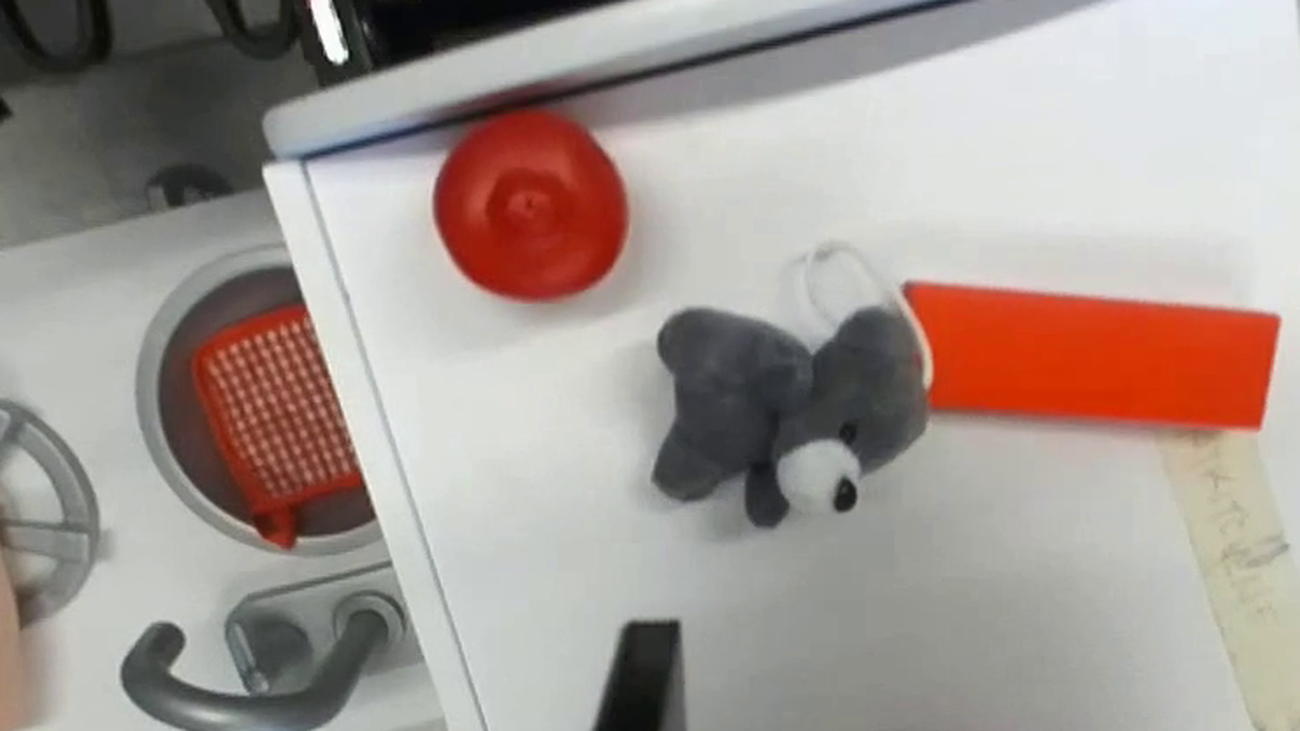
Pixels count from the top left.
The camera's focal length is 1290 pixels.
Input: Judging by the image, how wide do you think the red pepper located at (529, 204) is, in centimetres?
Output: ~3.8 centimetres
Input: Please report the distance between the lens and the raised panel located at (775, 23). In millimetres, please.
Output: ~256 millimetres
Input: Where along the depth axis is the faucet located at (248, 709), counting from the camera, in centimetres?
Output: ~56.0 centimetres
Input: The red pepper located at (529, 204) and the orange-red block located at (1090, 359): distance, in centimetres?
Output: ~13.8 centimetres
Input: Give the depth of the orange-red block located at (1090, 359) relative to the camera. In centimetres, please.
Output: ~31.4 centimetres
